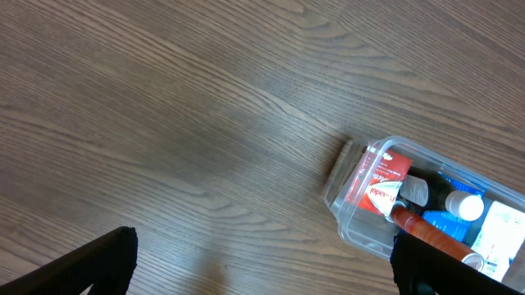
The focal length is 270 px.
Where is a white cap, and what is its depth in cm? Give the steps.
Position in the image: (463, 203)
Edge pixels: (459, 217), (469, 192)
Apparent size = sqrt((469 - 459)^2 + (217 - 192)^2) = 27 px
True size ≈ 3.0 cm
Depth = focal length * true size / apparent size = 270 * 3.0 / 27 = 30.0 cm
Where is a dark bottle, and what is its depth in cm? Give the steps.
Position in the image: (427, 189)
Edge pixels: (434, 210), (450, 183)
Apparent size = sqrt((450 - 434)^2 + (210 - 183)^2) = 31 px
True size ≈ 3.8 cm
Depth = focal length * true size / apparent size = 270 * 3.8 / 31 = 33.1 cm
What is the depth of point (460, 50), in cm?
38.3
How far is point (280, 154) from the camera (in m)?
0.378
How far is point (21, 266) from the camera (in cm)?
36.5
